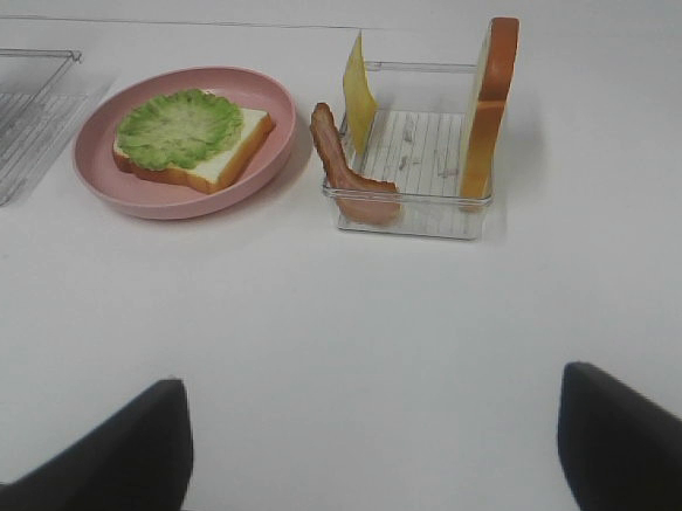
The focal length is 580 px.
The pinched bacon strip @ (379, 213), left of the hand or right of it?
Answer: right
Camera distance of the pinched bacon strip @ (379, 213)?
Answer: 0.466 m
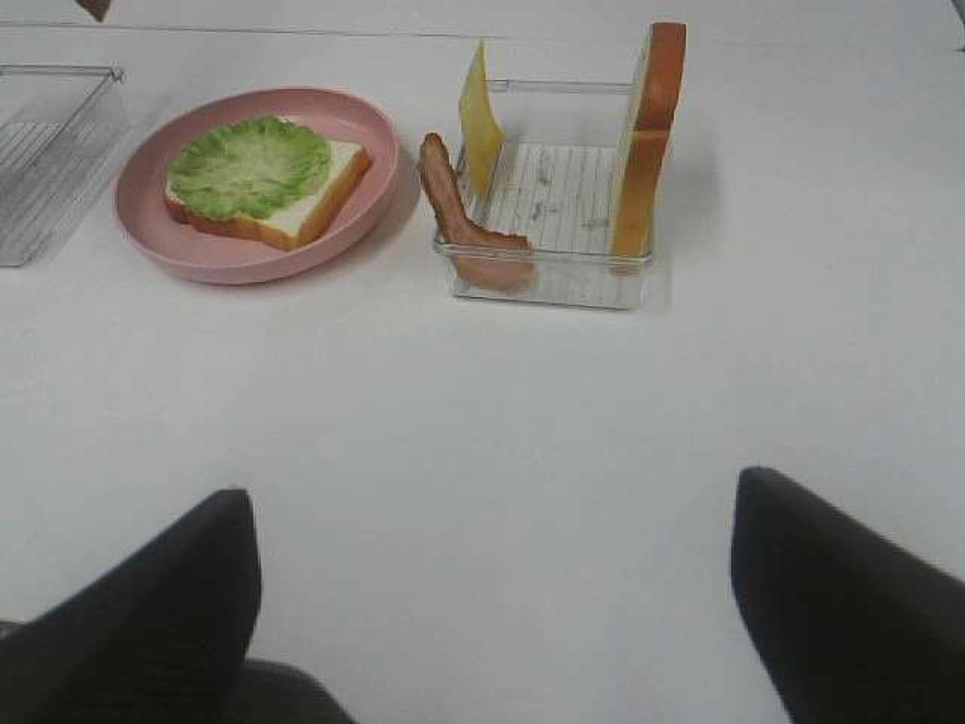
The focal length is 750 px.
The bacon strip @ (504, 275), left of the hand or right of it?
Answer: right
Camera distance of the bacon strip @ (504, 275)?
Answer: 0.466 m
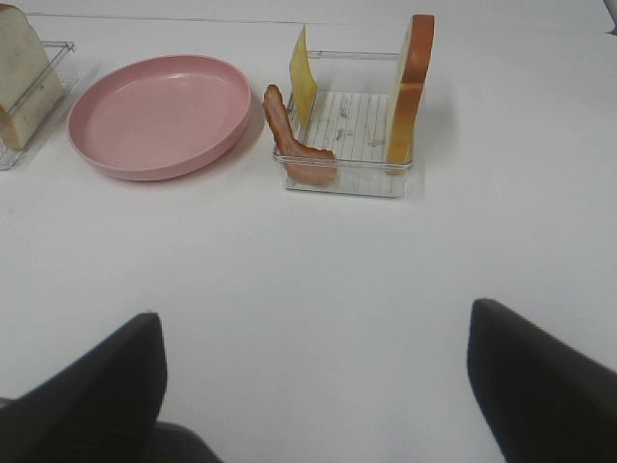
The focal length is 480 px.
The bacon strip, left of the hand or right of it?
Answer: right
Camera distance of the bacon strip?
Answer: 0.466 m
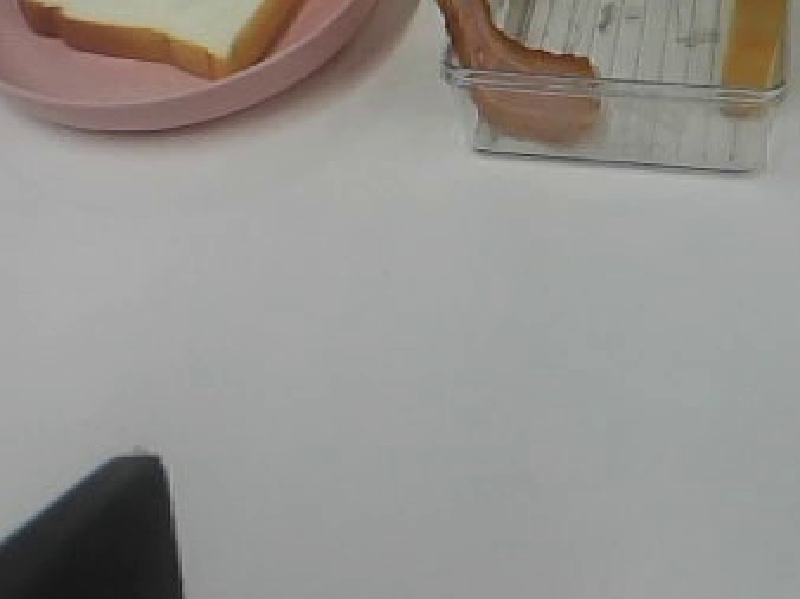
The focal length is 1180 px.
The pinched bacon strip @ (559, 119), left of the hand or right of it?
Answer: right
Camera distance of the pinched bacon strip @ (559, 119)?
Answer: 0.466 m
